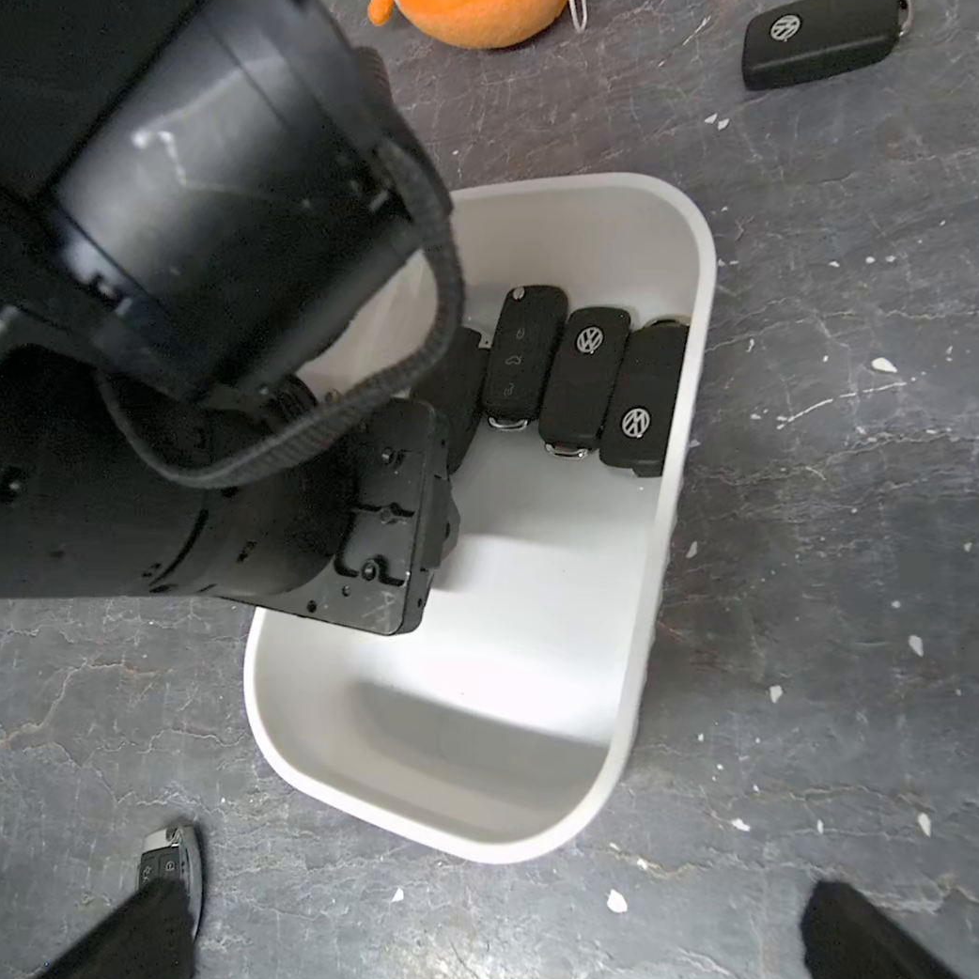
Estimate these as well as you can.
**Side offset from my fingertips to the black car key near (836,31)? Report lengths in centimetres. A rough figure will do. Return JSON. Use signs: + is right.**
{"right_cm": 15}

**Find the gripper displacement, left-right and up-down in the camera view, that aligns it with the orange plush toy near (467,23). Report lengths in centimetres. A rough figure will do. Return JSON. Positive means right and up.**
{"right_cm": -2, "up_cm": 17}

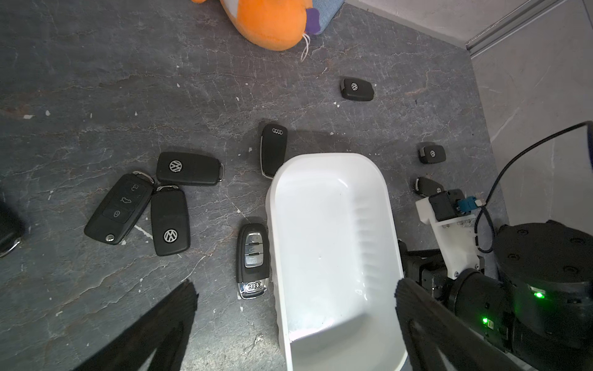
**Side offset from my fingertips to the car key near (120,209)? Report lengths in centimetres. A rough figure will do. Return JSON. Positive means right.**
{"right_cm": -17}

